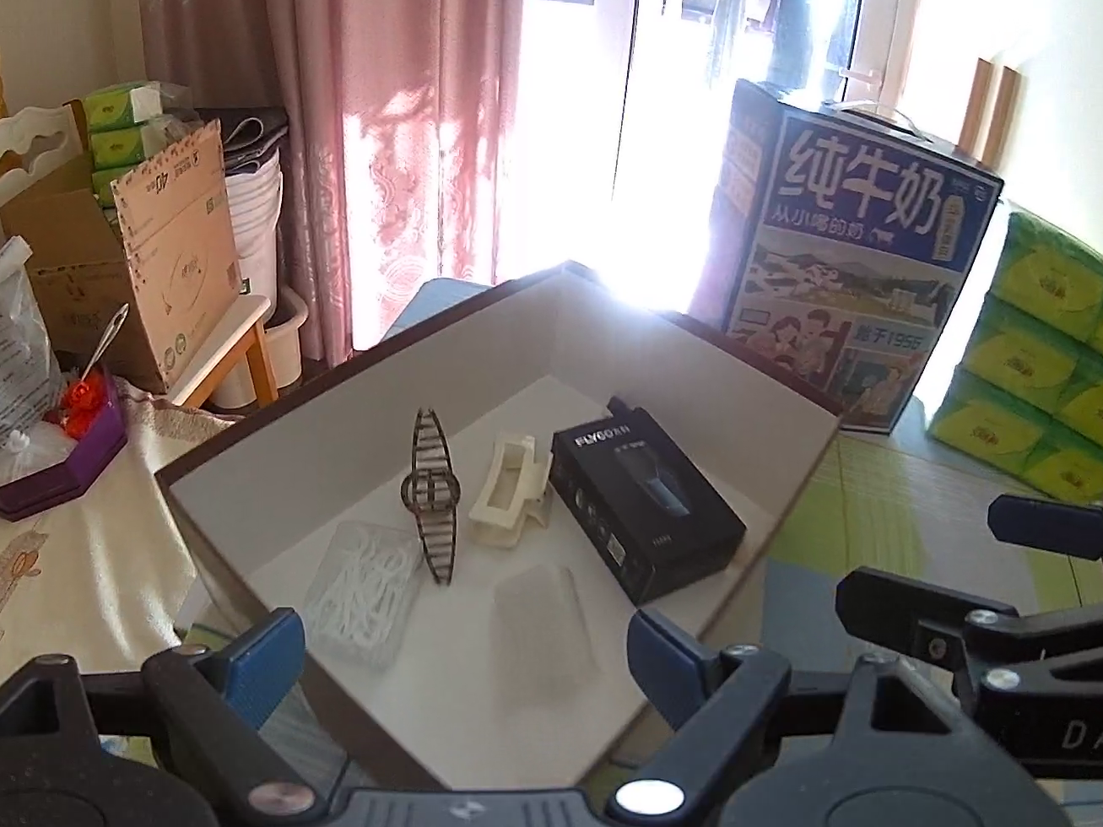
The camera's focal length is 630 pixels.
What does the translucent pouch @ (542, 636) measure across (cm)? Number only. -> 6.1
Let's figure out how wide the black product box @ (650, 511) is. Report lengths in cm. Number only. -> 9.1
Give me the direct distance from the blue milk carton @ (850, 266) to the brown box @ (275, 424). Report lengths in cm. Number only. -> 43.8
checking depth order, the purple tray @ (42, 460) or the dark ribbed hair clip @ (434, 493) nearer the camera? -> dark ribbed hair clip
